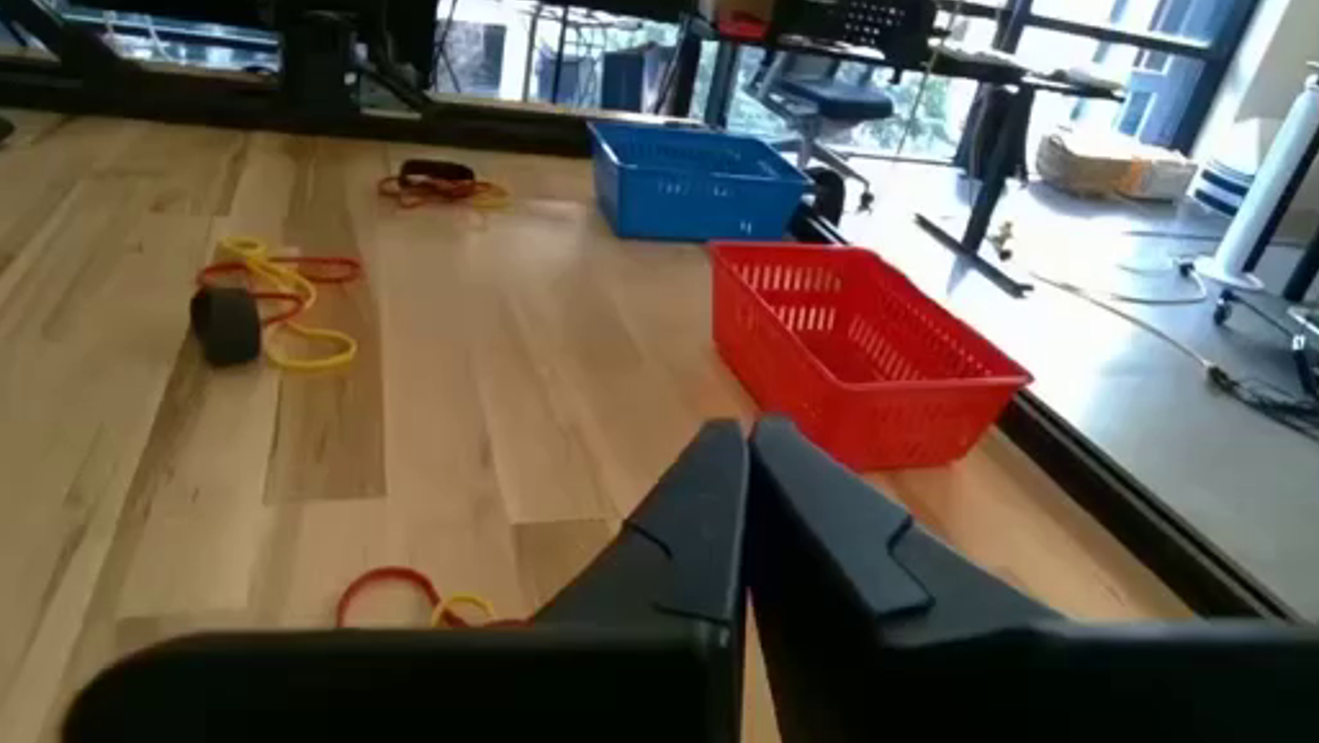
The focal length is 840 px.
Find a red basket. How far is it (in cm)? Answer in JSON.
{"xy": [867, 345], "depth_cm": 49.3}
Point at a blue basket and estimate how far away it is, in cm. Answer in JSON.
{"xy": [690, 183], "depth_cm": 58.6}
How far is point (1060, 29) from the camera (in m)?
4.322
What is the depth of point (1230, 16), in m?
4.554
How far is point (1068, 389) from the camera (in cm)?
244.5
